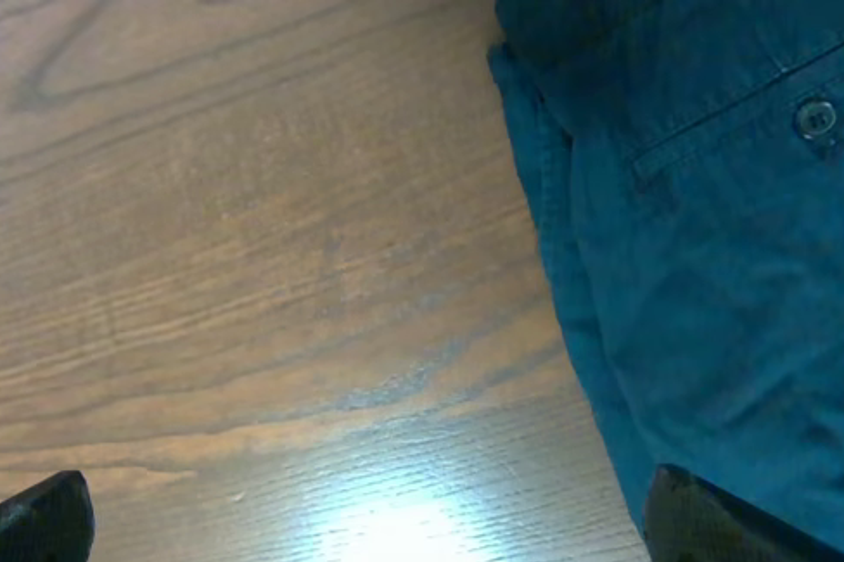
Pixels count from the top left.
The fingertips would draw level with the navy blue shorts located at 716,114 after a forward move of 17.2 cm.
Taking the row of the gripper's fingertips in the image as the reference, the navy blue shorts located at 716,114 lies above it.
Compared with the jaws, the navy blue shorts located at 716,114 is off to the right.
